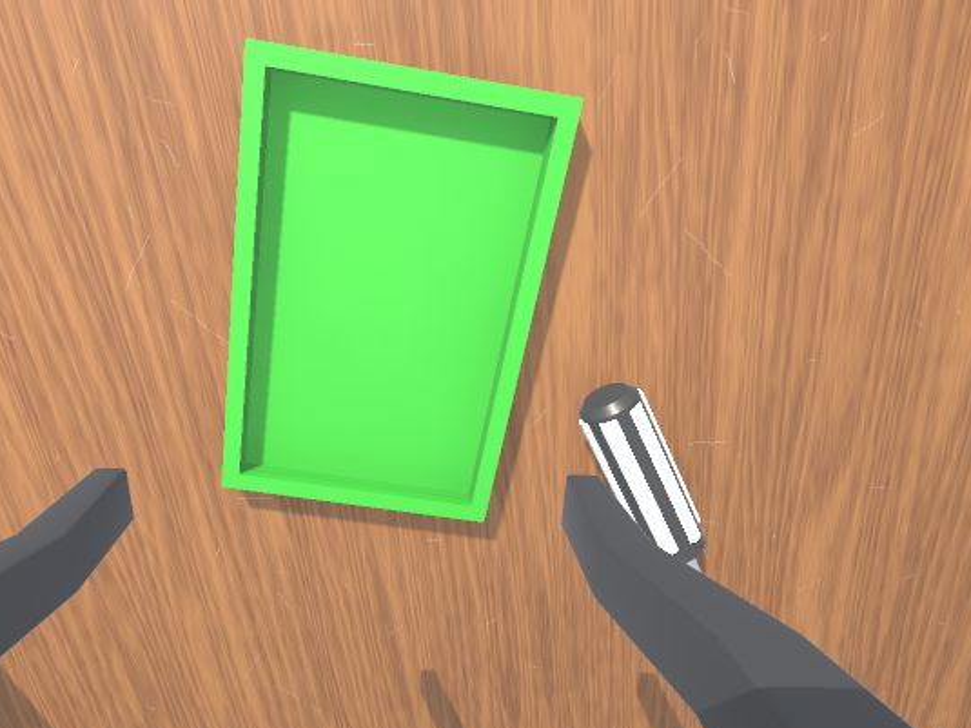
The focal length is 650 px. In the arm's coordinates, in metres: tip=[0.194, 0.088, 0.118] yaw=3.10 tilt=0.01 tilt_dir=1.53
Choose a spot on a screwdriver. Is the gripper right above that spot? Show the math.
Screwdriver: pixel (641, 469)
Where the gripper would land: (373, 339)
Error right in the picture ≈ 0.101 m
Error up in the picture ≈ -0.043 m
Picture right, in the arm's axes = (cos(yaw), sin(yaw)) = (cos(3.10), sin(3.10)) = (-0.999, 0.042)
Picture up, in the arm's axes = (-sin(yaw), cos(yaw)) = (-0.042, -0.999)
Move = error right · picture right + error up · picture up = 0.101 · (-0.999, 0.042) + (-0.043) · (-0.042, -0.999) = (-0.099, 0.047) m
Goal = tip + move = (0.194, 0.088) + (-0.099, 0.047) = (0.095, 0.135) m
Length of the move = √((-0.099)² + 0.047²) = 0.110 m
Lined up (within 0.02 m)? 0.110 ≥ 0.02, so no
